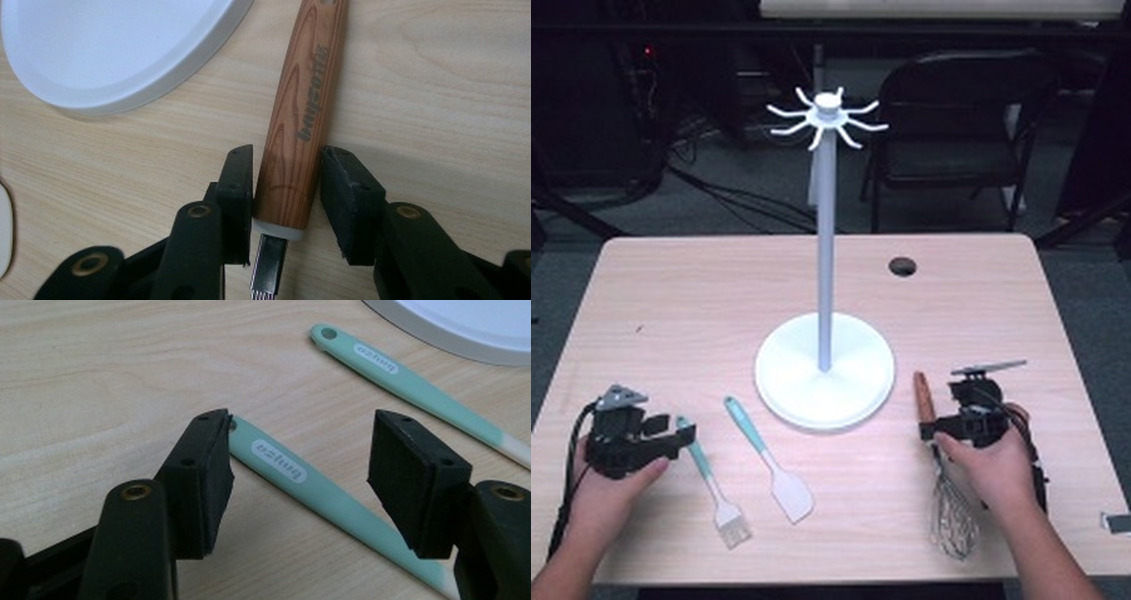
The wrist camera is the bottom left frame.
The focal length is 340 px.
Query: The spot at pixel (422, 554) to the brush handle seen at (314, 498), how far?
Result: 5 centimetres
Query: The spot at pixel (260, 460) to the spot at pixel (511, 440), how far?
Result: 12 centimetres
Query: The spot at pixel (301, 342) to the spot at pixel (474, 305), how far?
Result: 11 centimetres
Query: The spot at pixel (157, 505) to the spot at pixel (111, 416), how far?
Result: 8 centimetres
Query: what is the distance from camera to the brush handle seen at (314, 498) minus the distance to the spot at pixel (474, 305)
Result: -6 centimetres
